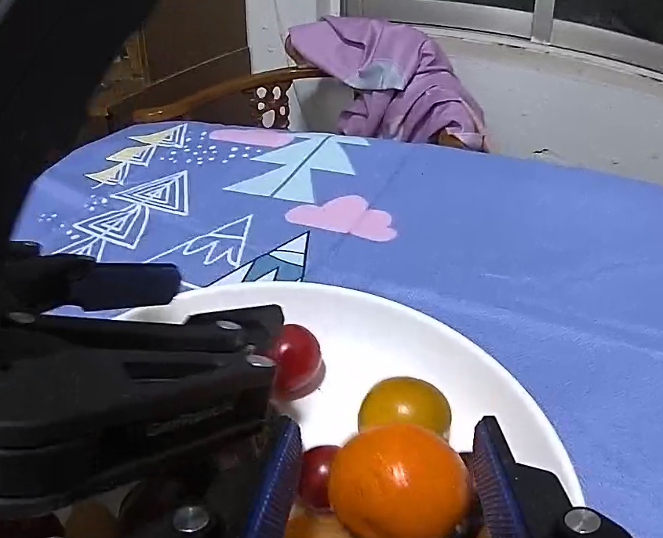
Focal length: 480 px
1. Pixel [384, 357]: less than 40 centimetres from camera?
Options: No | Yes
Yes
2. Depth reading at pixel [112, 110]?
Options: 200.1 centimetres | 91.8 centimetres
91.8 centimetres
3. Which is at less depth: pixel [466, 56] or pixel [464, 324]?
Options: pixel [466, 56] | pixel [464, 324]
pixel [464, 324]
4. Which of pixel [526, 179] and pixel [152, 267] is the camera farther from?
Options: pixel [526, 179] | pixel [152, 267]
pixel [526, 179]
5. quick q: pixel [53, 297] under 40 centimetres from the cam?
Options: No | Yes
Yes
